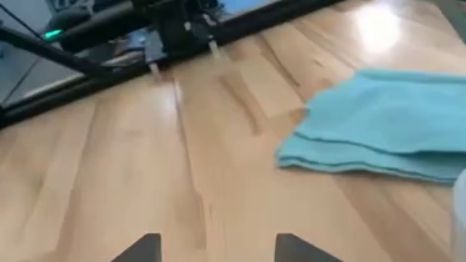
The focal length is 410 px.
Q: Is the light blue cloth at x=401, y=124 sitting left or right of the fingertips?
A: For the light blue cloth at x=401, y=124, it's right.
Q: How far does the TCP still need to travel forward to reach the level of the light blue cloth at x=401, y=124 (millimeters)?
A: Around 230 millimeters to go.
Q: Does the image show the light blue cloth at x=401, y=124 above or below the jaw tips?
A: The light blue cloth at x=401, y=124 appears above the jaw tips in the image.
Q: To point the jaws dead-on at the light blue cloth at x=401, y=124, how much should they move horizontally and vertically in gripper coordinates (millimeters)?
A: Shift 167 millimeters right and 20 millimeters down.
